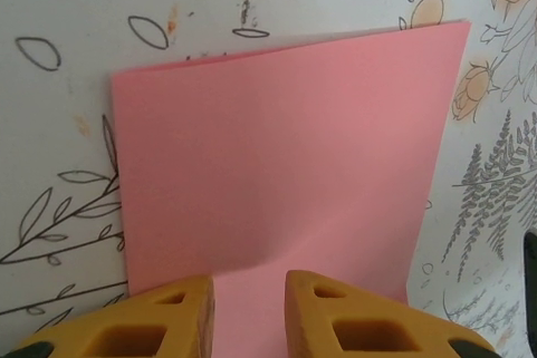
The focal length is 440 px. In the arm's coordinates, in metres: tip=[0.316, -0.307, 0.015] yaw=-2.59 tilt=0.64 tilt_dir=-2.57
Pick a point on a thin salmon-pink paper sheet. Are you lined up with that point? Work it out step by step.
Thin salmon-pink paper sheet: pixel (272, 163)
Going straight down, the gripper lands at: (238, 284)
Offset right in the image ≈ 0.009 m
Offset up in the image ≈ 0.028 m
Image right, in the arm's axes = (cos(yaw), sin(yaw)) = (cos(-2.59), sin(-2.59)) = (-0.852, -0.524)
Image up, in the arm's axes = (-sin(yaw), cos(yaw)) = (0.524, -0.852)
Move = offset right × image right + offset up × image up = 0.009 × (-0.852, -0.524) + 0.028 × (0.524, -0.852) = (0.007, -0.029) m
New position = tip + move = (0.316, -0.307) + (0.007, -0.029) = (0.323, -0.336) m
Distance to move = √(0.007² + (-0.029)²) = 0.030 m
Lined up (within 0.02 m)? 0.030 ≥ 0.02, so no
